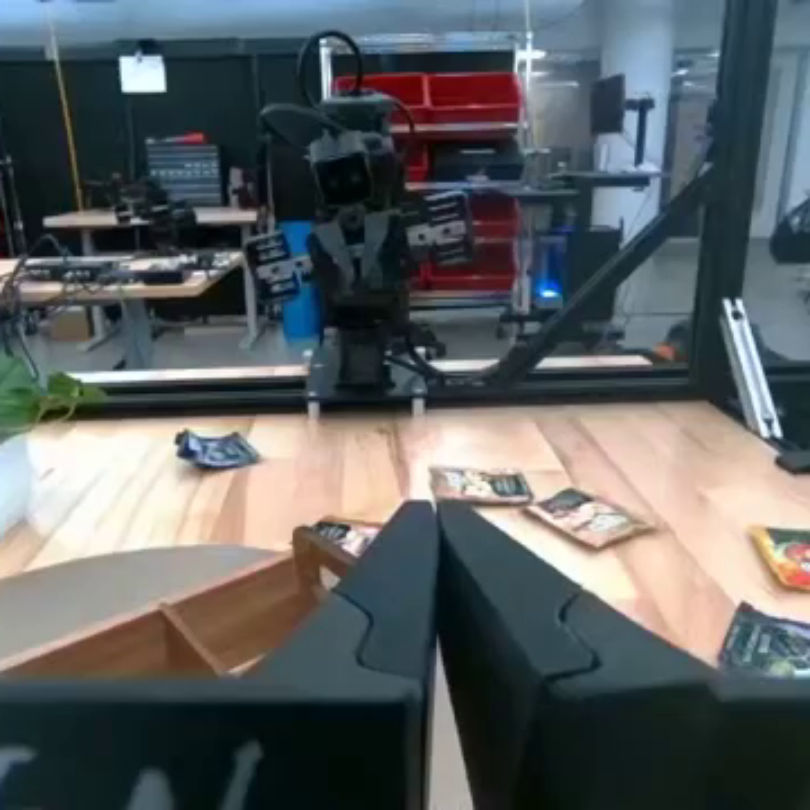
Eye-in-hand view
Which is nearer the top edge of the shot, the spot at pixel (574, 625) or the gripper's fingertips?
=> The gripper's fingertips are nearer the top of the shot than the spot at pixel (574, 625).
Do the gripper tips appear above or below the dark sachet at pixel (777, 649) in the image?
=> The gripper tips appear above the dark sachet at pixel (777, 649) in the image.
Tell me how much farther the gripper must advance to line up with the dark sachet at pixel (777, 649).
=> The dark sachet at pixel (777, 649) lies ahead of the gripper tips, along the gripper axis, by 217 millimetres.
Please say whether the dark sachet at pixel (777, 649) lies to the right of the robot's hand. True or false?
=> True.
